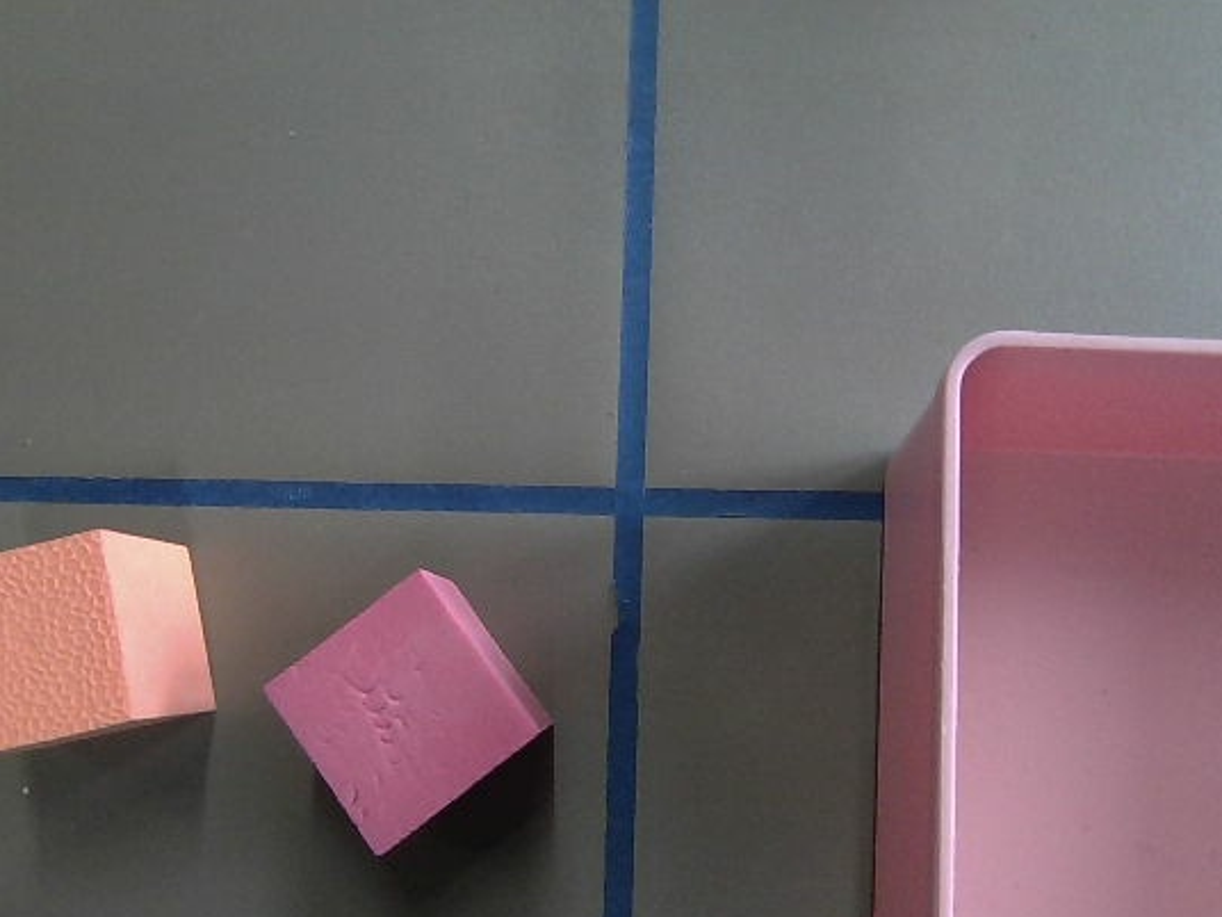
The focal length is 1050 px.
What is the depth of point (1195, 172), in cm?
36.4
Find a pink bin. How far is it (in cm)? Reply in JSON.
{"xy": [1074, 851], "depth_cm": 34.4}
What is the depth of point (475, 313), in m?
0.381
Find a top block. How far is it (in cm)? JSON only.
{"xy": [67, 639], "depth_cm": 32.0}
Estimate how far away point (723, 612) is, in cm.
36.4
